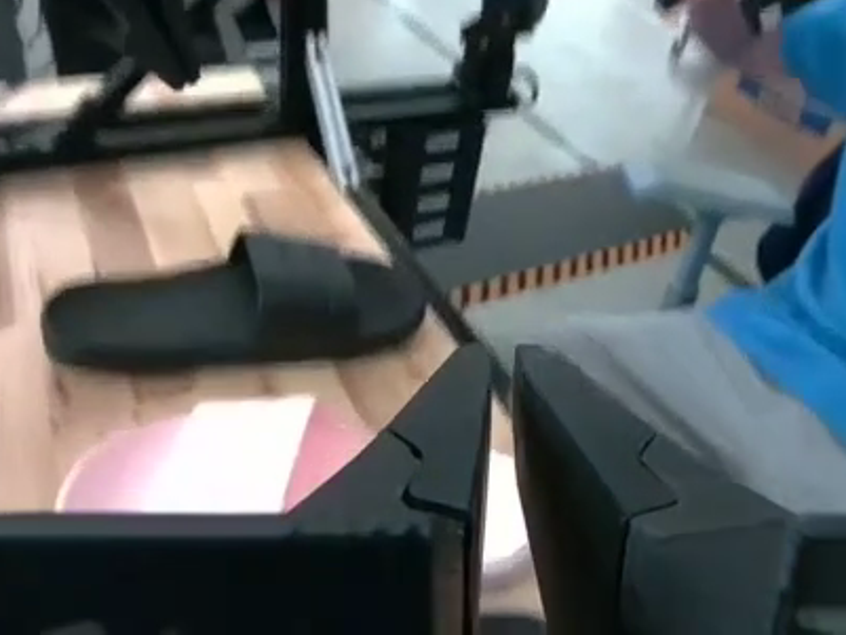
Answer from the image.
Prompt: If this photo were printed as a transparency, would the black slide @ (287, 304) appear on the right or left when viewed face-up?
Response: left

Prompt: Want the black slide closer to the image centre? Push it from which side, left or right?
Response: left

